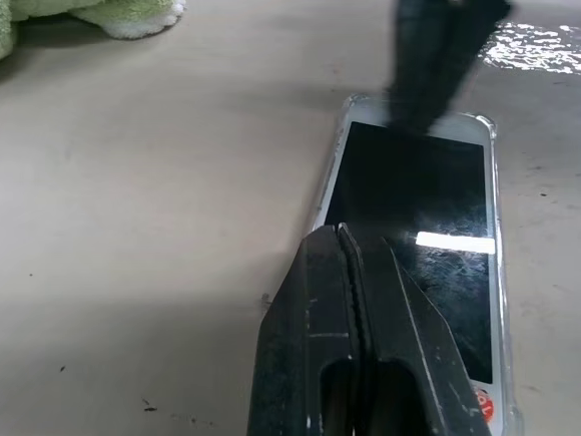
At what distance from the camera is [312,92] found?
17.7 centimetres

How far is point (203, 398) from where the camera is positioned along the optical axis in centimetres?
10.0

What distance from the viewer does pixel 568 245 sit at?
0.416 feet

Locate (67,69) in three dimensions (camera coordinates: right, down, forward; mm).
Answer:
(-107, -71, 191)

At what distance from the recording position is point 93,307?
0.12 metres

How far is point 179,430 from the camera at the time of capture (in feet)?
0.31

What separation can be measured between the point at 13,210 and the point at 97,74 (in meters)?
0.08

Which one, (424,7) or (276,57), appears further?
(276,57)

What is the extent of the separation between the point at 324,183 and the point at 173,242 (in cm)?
5.6

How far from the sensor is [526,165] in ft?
0.49

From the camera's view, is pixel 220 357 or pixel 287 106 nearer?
pixel 220 357

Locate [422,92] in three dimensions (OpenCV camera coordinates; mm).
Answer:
(46, -43, 135)

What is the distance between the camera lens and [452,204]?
0.13 meters

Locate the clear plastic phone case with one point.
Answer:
[499, 280]

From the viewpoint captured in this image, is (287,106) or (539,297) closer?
(539,297)

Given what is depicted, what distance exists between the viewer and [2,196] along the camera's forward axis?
0.466ft

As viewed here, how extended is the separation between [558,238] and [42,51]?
244 millimetres

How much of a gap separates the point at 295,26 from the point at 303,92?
60mm
